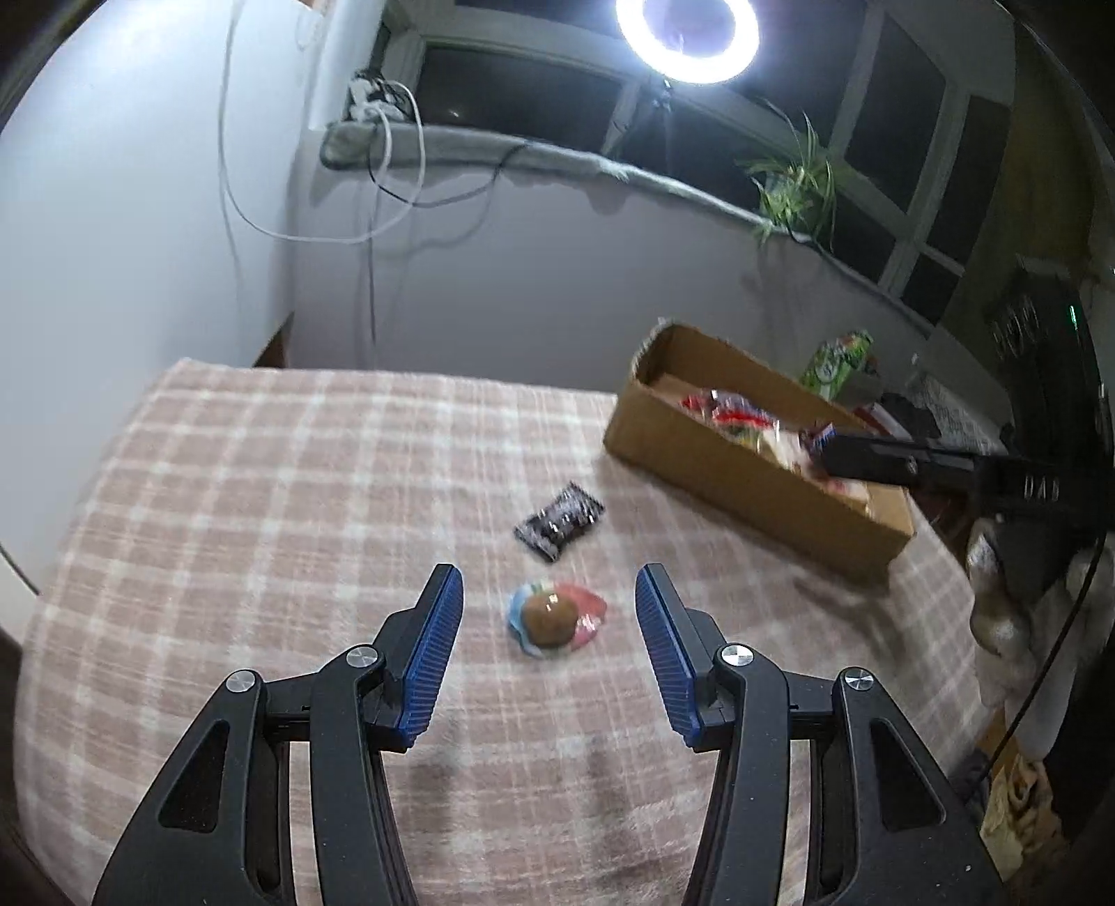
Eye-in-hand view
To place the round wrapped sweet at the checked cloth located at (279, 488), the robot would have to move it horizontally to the left in the image.
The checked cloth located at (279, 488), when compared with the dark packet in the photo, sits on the left.
